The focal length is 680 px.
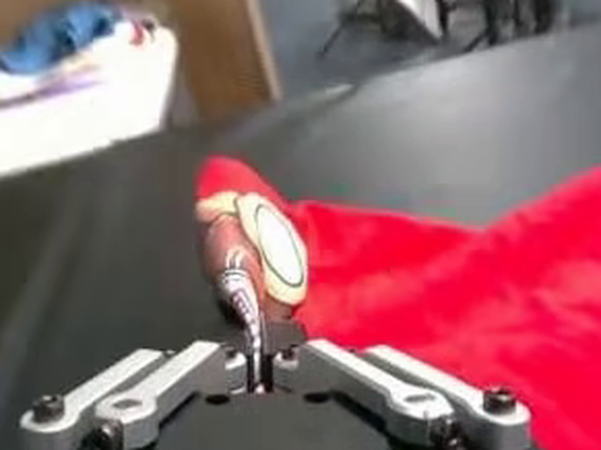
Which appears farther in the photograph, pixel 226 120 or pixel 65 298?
pixel 226 120

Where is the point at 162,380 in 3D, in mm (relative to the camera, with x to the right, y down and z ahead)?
(-37, 42, 183)

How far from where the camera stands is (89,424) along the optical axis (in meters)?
0.16

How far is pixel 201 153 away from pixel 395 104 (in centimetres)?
16.1

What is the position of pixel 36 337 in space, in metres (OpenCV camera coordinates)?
(-0.150, 0.064, 0.377)

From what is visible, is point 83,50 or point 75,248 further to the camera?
point 83,50

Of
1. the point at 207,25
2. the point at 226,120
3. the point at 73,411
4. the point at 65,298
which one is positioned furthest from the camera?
the point at 207,25

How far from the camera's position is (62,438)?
15.4cm

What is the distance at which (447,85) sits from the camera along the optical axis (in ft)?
1.83

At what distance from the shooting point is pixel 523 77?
1.761 ft

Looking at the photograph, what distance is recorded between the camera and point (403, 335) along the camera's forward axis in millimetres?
285

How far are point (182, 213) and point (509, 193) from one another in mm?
212

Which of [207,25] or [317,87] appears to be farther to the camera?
[317,87]

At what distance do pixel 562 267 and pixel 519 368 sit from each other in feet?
0.17

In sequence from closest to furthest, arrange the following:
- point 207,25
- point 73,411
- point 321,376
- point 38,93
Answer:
point 73,411 < point 321,376 < point 38,93 < point 207,25

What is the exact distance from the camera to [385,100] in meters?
0.56

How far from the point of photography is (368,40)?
340.7 cm

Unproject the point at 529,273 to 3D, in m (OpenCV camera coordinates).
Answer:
(0.094, 0.019, 0.296)

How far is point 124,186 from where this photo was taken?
0.53 metres

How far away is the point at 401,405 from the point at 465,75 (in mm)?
443

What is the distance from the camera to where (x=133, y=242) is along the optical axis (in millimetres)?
449

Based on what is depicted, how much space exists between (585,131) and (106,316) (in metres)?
0.32

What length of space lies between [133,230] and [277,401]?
305 mm
